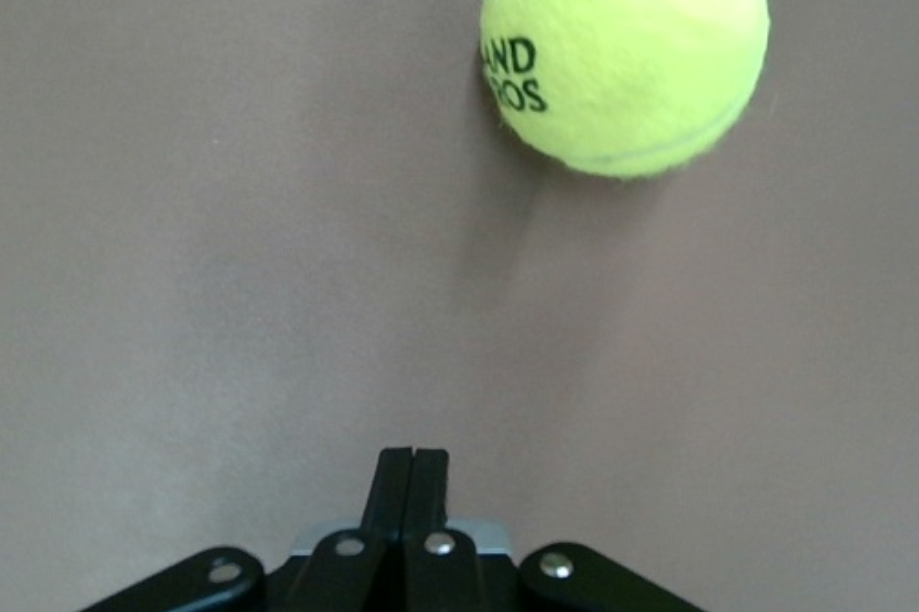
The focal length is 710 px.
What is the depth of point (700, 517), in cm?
22.2
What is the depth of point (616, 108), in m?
0.139
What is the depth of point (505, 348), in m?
0.206
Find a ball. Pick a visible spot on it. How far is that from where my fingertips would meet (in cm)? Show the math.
Where the fingertips would meet: pixel (414, 491), depth ≈ 16.4 cm
Ball: pixel (625, 15), depth ≈ 13.1 cm
Ahead = object depth − fingertip depth = 13.1 − 16.4 = -3.3 cm
Right of the fingertips ≈ 4.1 cm
Down from the fingertips ≈ -10.1 cm
Total distance = √(ahead² + right² + down²) = √((-3.3)² + 4.1² + (-10.1)²) = 11.4 cm
